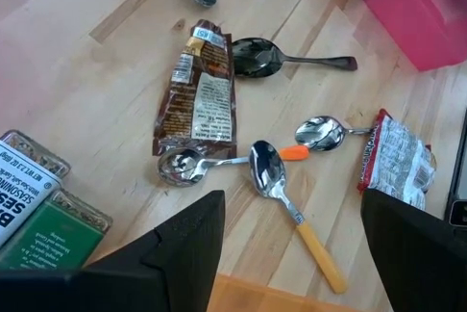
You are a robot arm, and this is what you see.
Stretching a string straight from the camera to each, which of the seasoning jar at (x=11, y=177) or the Beef Flavor ramen packet at (x=397, y=173) needs less string? Answer: The seasoning jar
From the camera's view, the Beef Flavor ramen packet at (x=397, y=173) is on which side of the seasoning jar at (x=11, y=177): right or left? Answer: Right
Should a gripper that must stay clear of the Beef Flavor ramen packet at (x=397, y=173) avoid moving left from the seasoning jar at (x=11, y=177), as seen by the camera? Answer: No
Would the seasoning jar at (x=11, y=177) need a longer hook than the Beef Flavor ramen packet at (x=397, y=173) to pull it in to the camera? Answer: No
